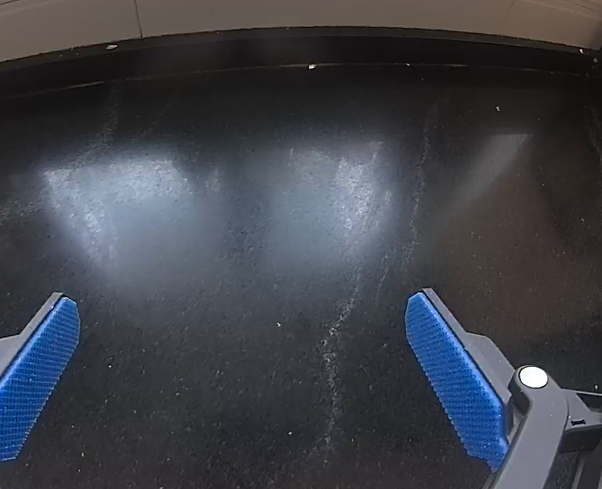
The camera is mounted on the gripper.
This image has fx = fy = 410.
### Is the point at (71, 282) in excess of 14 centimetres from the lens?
yes

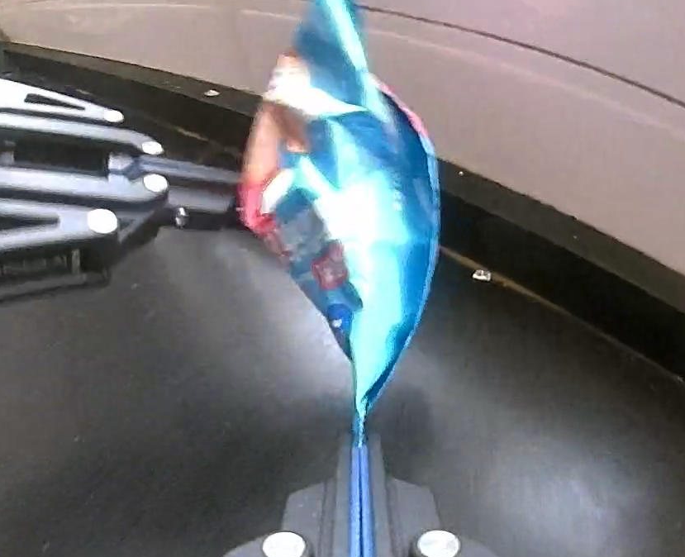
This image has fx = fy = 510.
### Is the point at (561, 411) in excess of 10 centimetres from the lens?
yes

